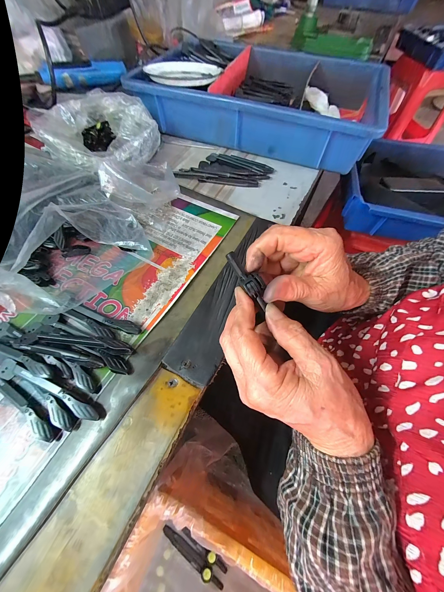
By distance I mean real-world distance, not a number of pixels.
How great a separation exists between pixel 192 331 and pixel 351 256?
213mm

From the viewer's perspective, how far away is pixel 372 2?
1131mm

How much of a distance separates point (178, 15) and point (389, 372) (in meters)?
1.231

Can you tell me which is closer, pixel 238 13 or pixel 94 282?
pixel 94 282

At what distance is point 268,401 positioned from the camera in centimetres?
13.4

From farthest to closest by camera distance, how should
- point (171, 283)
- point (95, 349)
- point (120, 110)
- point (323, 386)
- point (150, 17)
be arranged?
point (150, 17), point (120, 110), point (171, 283), point (95, 349), point (323, 386)

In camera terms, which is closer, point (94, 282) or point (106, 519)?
point (106, 519)

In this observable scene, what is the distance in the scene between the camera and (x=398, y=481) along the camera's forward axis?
15.2 centimetres

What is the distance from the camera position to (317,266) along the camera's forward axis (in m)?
0.175

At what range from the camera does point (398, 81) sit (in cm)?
124.2

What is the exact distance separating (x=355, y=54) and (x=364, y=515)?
1140 mm

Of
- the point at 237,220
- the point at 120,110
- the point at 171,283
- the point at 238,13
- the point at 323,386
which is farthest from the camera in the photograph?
the point at 238,13

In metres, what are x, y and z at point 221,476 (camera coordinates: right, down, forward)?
(-0.001, 0.387, 0.459)

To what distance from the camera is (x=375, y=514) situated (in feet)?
0.424

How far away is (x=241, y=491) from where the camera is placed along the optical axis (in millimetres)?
445

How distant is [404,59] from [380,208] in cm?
147.1

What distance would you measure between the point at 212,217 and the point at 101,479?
305 mm

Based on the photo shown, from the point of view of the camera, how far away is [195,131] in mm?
405

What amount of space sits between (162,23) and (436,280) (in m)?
0.823

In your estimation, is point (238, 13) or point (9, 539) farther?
point (238, 13)

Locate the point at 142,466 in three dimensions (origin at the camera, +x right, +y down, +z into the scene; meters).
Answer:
(-0.063, 0.134, 0.168)

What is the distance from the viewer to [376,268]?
0.224m

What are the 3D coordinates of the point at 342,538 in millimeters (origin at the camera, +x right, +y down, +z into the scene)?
(72, 144, 127)
